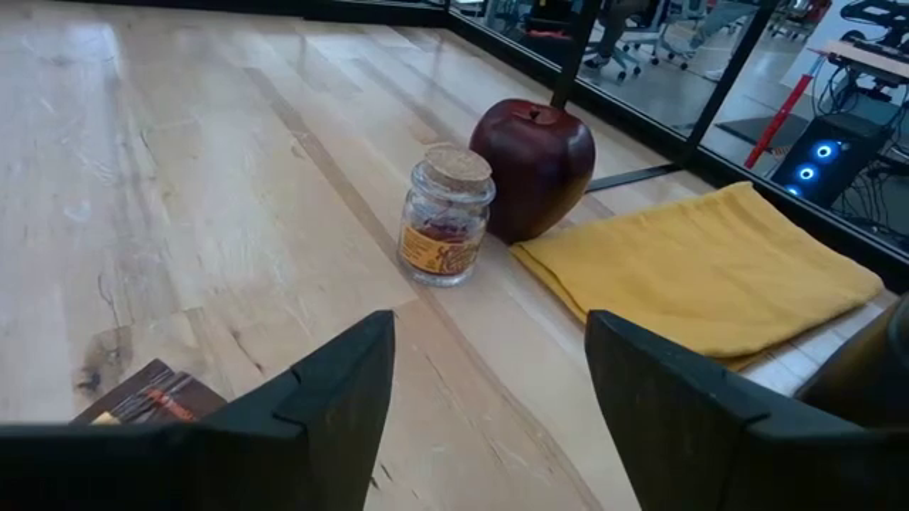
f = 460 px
Measured end to end, the small cork-lidded jar is approximately 7 cm.
The small cork-lidded jar has a width of 4 cm.
